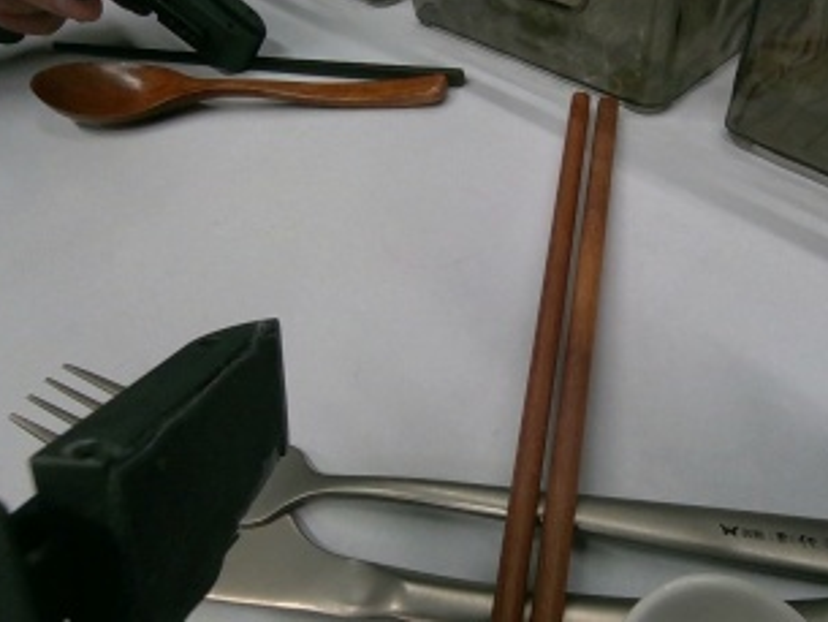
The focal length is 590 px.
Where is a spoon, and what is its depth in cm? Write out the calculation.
Location: (104, 93)
Edge pixels: (36, 93), (443, 93)
Size in the image = 443 - 36 = 407 px
True size ≈ 17.7 cm
Depth = focal length · true size / size in the image = 590 · 17.7 / 407 = 25.7 cm
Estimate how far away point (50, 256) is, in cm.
20.8
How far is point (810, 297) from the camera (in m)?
0.164
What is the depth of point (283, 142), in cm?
23.9
